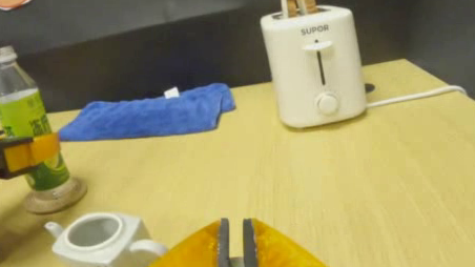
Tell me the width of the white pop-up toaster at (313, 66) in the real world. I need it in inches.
Roughly 4.9 in.

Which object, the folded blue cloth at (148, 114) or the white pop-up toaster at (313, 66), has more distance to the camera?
The folded blue cloth is farther.

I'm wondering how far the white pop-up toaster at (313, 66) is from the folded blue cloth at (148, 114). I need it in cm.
Just about 34.7 cm.

